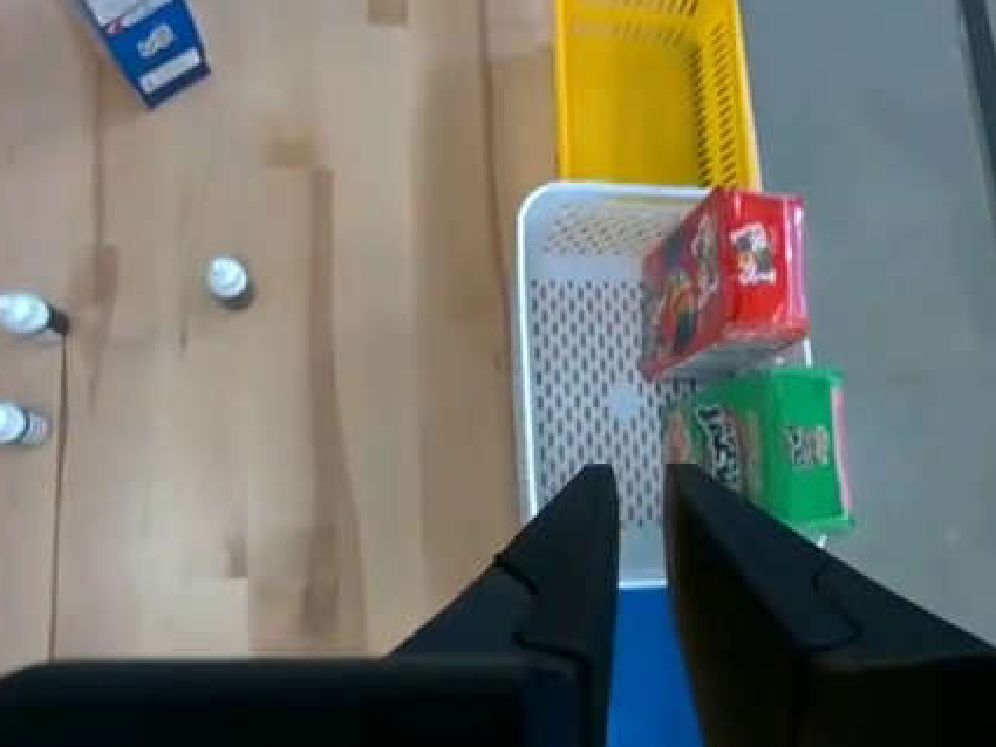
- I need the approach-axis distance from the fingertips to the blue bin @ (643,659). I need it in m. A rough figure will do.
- 0.24 m.
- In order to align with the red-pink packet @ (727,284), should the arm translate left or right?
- Right.
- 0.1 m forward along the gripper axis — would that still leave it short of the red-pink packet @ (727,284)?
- Yes.
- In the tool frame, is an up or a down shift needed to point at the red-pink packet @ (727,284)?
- Down.
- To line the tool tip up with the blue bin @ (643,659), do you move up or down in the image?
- Down.
